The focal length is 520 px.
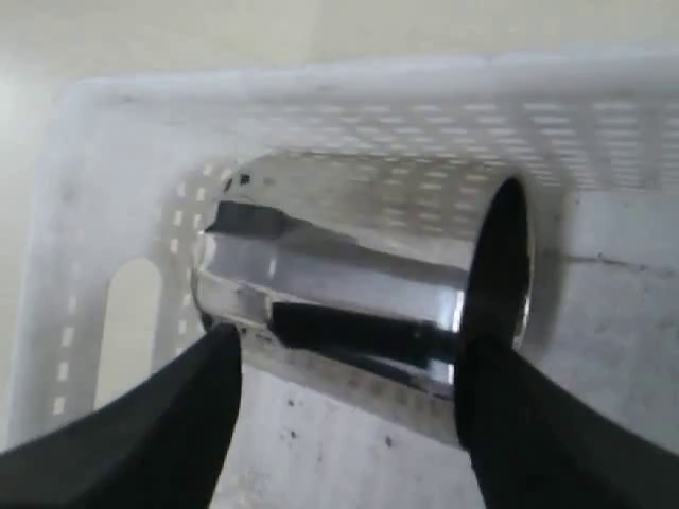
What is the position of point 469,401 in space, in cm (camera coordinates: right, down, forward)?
(2.7, 3.5, 11.0)

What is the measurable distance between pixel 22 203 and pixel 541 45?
293 millimetres

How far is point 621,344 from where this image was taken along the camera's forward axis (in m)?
0.145

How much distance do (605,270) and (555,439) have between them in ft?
0.288

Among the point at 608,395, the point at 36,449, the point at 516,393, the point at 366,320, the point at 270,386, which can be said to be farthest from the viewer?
the point at 270,386

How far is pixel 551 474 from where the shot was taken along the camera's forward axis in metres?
0.073

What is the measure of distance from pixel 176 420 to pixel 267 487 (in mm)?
142

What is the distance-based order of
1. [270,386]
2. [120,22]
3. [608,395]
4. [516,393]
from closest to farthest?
1. [516,393]
2. [608,395]
3. [270,386]
4. [120,22]

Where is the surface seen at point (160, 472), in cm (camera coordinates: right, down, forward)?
(-2.4, 3.2, 7.1)

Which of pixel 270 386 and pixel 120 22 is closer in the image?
pixel 270 386

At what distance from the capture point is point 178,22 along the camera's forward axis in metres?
0.246

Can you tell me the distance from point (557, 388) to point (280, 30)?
0.579 feet

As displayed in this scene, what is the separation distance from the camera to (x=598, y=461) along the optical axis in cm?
6.7

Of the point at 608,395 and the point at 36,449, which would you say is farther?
the point at 608,395

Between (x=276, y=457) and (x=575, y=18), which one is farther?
(x=276, y=457)

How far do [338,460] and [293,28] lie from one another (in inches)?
6.58

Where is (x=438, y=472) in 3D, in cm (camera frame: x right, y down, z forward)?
(3.2, 7.8, 17.0)

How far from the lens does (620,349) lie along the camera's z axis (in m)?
0.145

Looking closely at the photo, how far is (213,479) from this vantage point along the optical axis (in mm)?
101

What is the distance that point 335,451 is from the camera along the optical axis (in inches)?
7.51

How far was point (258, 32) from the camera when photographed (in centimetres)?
22.1

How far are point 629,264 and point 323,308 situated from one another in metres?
0.088

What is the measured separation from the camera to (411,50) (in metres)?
0.184
